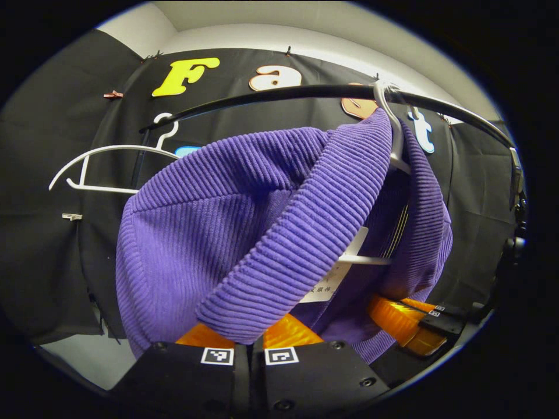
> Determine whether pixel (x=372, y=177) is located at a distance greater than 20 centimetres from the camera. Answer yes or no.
no
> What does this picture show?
A gripper with orange fingers is close to a purple ribbed garment hanging from a black rail.
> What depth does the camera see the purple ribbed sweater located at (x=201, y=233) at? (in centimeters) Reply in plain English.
9.5 centimetres, roughly.
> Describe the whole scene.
A purple ribbed garment hangs on a hanger from a dark rail, with an empty white hanger to its left. Behind it, black fabric covers the wall and has colorful cut-out letters on it. Black gripper parts with orange fingers and small printed markers are at the bottom of the view.
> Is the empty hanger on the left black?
No, it's white.
